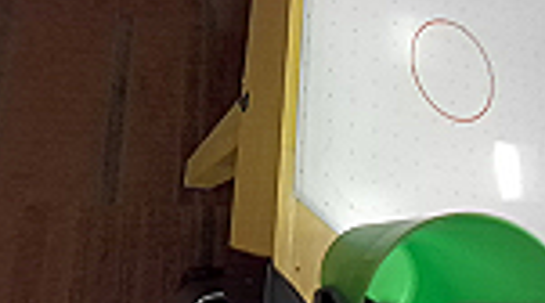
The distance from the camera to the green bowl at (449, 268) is 20.3 centimeters.
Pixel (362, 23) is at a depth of 34.7 centimeters.
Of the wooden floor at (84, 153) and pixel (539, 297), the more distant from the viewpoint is the wooden floor at (84, 153).
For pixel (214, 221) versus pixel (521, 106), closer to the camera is pixel (521, 106).
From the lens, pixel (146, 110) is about 101.3 centimeters away.
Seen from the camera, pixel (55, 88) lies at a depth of 94.6 centimeters.
